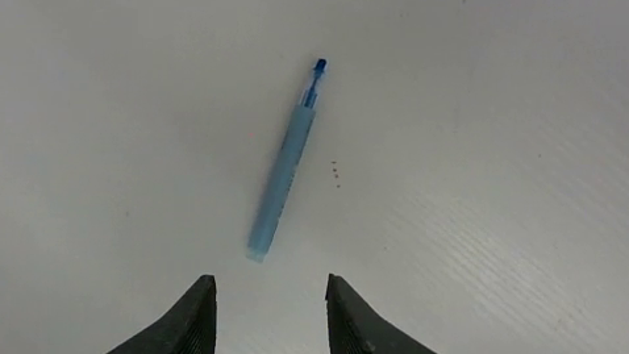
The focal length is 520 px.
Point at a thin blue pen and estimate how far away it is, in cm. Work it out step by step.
Location: (280, 180)
Edge pixels: (253, 259), (322, 59)
Size in pixels = √((322 - 253)² + (259 - 59)²) = 212 px
Actual size ≈ 10.8 cm
Distance = focal length × actual size / size in pixels = 520 × 10.8 / 212 = 26.5 cm
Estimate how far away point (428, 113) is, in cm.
25.9
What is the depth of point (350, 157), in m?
0.263
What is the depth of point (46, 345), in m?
0.283
